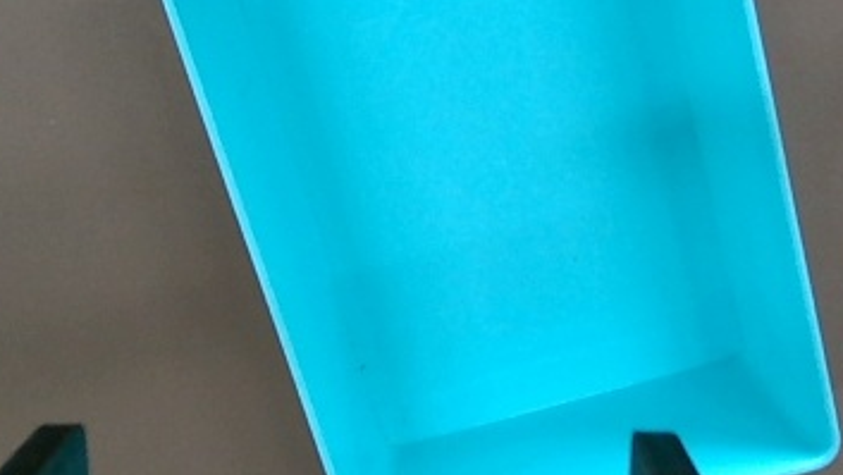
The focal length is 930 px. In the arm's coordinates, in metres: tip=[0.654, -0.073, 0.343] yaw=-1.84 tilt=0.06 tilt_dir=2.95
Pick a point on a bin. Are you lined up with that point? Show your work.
Bin: at (495, 184)
Going straight down, the gripper lands at: (398, 113)
Offset right in the image: about 0.052 m
Offset up in the image: about -0.042 m
Image right, in the arm's axes = (cos(yaw), sin(yaw)) = (cos(-1.84), sin(-1.84)) = (-0.266, -0.964)
Image up, in the arm's axes = (-sin(yaw), cos(yaw)) = (0.964, -0.266)
Move = offset right * image right + offset up * image up = 0.052 * (-0.266, -0.964) + (-0.042) * (0.964, -0.266) = (-0.054, -0.039) m
Target = tip + move = (0.654, -0.073) + (-0.054, -0.039) = (0.600, -0.112) m
Distance to move = sqrt((-0.054)^2 + (-0.039)^2) = 0.067 m
Lined up (within 0.02 m)? 0.067 >= 0.02, so no
